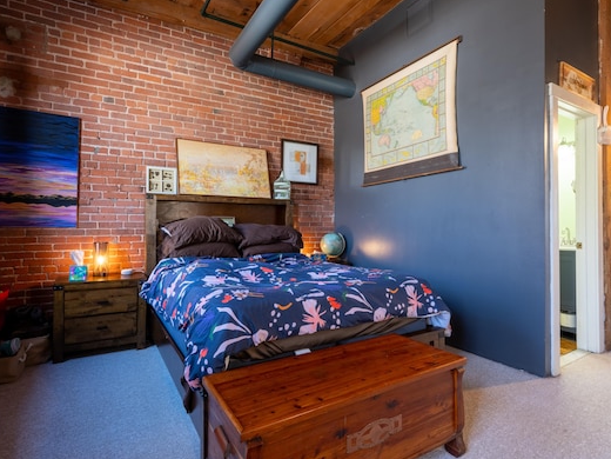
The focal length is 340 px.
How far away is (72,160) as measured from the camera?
319cm

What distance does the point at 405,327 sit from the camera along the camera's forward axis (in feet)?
7.49

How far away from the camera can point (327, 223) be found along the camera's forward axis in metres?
4.68

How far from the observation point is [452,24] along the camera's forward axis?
3.05 meters

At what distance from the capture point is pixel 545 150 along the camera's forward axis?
2.42 m

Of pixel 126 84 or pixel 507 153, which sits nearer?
pixel 507 153

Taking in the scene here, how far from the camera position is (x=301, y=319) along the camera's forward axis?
1760 millimetres

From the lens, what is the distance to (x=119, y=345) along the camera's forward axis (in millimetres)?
2953

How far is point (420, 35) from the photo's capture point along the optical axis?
336 centimetres

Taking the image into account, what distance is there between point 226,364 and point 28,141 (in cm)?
290

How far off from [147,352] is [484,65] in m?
3.69

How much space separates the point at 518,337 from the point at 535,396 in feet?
1.67

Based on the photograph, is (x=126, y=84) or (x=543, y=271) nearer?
(x=543, y=271)

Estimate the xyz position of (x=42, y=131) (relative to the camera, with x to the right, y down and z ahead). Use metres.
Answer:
(-2.35, -0.88, 3.08)

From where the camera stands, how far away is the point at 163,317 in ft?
7.77

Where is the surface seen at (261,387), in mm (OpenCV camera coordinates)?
(-171, 616, 1352)

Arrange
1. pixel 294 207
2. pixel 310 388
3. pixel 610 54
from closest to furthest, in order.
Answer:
pixel 310 388 < pixel 610 54 < pixel 294 207

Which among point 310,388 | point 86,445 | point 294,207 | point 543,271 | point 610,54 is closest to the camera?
point 310,388

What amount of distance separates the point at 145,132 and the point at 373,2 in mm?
2745

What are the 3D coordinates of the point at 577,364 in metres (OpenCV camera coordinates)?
(2.11, 1.04, 2.66)

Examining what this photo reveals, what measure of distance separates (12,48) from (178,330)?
2995mm

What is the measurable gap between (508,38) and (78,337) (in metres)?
4.13

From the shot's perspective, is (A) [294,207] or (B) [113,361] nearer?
(B) [113,361]
